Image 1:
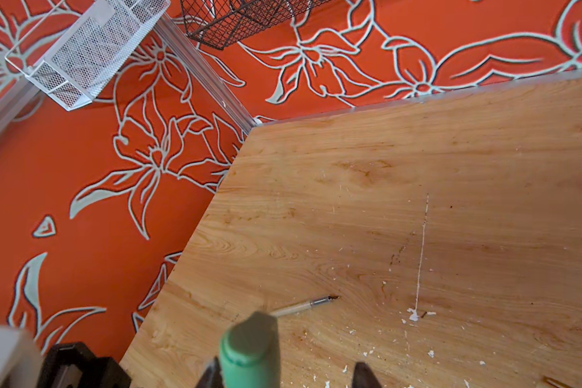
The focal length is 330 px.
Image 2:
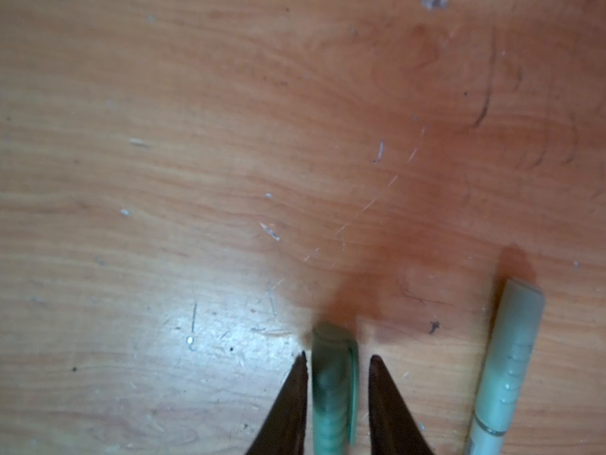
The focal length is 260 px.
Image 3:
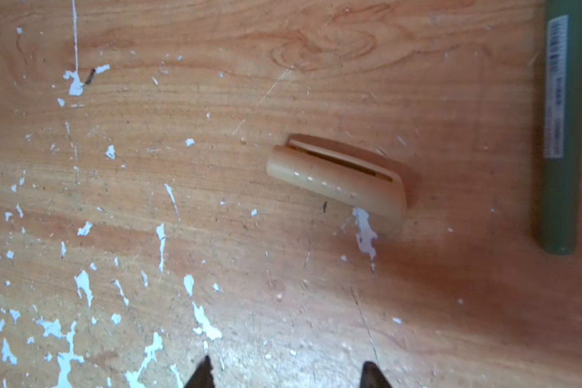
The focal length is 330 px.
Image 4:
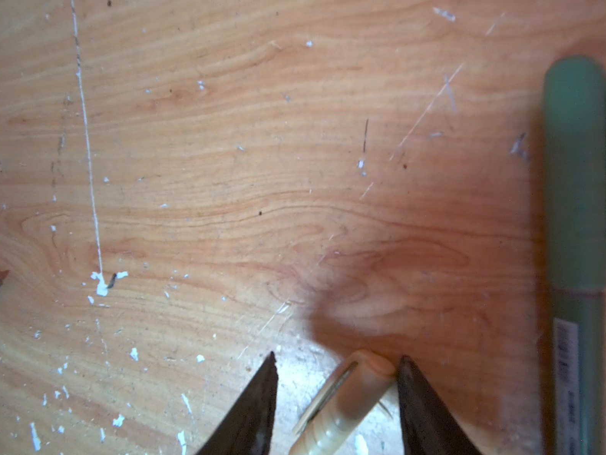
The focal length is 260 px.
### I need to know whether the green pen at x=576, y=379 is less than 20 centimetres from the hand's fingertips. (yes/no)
Yes

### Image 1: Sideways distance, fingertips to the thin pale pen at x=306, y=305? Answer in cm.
Right by 2.5 centimetres

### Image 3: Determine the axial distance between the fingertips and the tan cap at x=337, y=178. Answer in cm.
5.9 centimetres

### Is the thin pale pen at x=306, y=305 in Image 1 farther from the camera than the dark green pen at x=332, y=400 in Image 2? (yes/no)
Yes

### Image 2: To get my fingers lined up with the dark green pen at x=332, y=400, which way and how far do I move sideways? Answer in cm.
Left by 0.3 centimetres

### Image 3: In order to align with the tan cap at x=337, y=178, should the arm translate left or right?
Right

